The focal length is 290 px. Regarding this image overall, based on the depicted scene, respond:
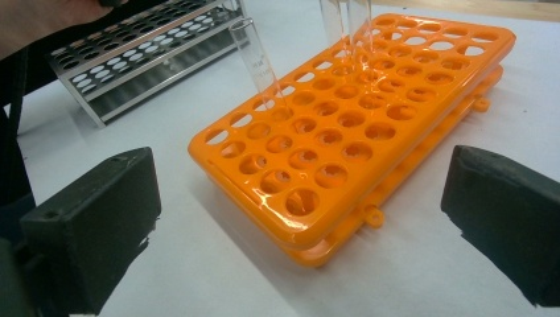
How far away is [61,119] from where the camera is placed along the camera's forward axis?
386mm

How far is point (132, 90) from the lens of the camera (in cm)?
35.8

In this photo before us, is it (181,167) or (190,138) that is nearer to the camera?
(181,167)

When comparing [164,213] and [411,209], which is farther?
[164,213]

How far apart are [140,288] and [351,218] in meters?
0.146

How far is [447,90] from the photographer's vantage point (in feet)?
0.615

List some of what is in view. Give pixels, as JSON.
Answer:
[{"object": "tilted glass tube", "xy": [258, 65]}, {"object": "steel rack", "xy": [141, 50]}]

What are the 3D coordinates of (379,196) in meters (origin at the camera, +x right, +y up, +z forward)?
(0.062, -0.024, 0.178)

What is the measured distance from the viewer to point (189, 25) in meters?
0.395

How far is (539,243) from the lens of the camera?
0.062m

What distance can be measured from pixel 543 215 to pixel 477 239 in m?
0.019

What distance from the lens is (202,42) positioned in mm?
393

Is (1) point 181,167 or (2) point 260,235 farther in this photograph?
(1) point 181,167

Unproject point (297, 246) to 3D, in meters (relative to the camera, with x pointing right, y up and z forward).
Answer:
(0.009, -0.043, 0.142)

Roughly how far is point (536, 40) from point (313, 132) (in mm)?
275

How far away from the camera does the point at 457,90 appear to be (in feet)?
0.617

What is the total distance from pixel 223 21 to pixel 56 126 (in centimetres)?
26.4

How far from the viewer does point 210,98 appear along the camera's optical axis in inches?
13.54
